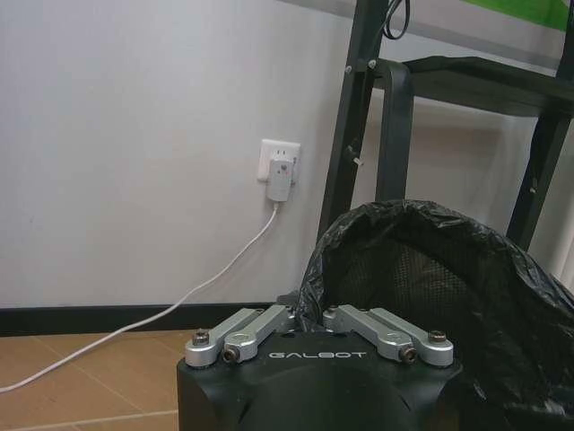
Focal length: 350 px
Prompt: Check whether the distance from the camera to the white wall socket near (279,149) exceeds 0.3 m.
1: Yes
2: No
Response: 1

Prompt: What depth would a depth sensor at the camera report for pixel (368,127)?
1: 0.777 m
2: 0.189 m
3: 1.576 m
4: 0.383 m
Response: 1

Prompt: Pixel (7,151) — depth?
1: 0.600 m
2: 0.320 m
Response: 1

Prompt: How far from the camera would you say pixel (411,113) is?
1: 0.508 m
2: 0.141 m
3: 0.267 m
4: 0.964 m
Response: 1

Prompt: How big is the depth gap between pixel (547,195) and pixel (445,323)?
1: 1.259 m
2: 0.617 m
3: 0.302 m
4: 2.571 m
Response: 2

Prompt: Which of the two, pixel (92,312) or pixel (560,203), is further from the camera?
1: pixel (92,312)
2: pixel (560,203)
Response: 2

